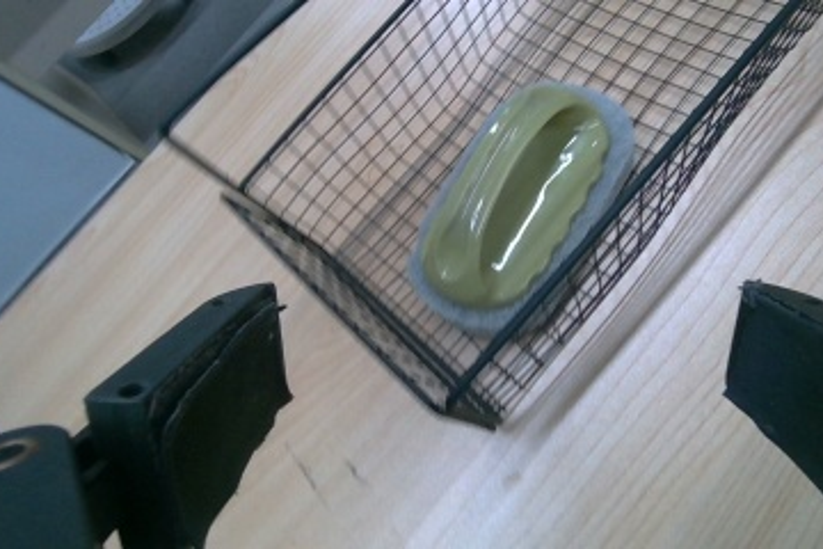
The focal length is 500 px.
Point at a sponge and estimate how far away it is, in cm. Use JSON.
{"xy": [533, 186], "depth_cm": 22.0}
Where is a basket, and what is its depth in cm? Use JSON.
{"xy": [680, 56], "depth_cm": 26.1}
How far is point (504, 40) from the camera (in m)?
0.30
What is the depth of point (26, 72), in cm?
100.7
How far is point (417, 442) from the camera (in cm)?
23.7
